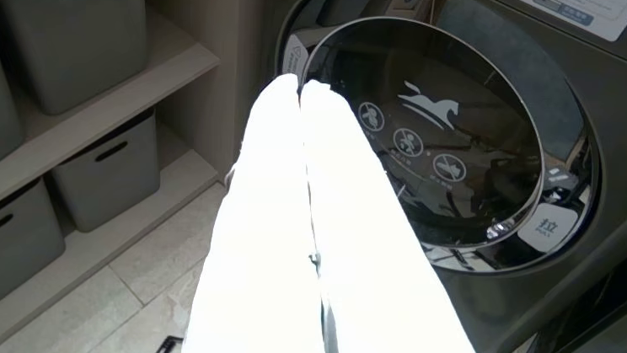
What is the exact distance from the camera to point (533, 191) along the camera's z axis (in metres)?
0.82

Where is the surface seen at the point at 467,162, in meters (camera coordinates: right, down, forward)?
(0.229, -0.024, 0.872)

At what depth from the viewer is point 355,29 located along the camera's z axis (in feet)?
2.77

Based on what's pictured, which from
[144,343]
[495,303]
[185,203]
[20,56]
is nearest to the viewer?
[20,56]

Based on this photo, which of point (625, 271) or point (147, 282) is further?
point (147, 282)

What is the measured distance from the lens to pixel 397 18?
2.551ft

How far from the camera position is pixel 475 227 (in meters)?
0.94

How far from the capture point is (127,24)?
950mm

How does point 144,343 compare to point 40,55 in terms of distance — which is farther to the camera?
point 144,343

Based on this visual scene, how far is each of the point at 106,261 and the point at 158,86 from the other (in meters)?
0.48

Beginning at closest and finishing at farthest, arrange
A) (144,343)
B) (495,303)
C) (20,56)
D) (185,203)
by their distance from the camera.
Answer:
1. (20,56)
2. (495,303)
3. (144,343)
4. (185,203)

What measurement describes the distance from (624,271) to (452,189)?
0.27m

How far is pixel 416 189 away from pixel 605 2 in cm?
45.4

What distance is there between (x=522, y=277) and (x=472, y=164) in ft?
0.71

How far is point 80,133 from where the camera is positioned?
3.220 feet

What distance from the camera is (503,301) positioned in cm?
102.5

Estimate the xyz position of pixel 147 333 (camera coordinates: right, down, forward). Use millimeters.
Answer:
(-373, 350, 1233)

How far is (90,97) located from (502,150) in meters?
0.72

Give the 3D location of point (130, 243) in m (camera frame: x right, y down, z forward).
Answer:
(-0.448, 0.162, 1.322)

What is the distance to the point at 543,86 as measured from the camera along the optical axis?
0.71 meters

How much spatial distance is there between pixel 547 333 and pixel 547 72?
61.7 centimetres

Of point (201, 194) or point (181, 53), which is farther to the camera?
point (201, 194)

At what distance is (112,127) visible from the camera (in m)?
1.01
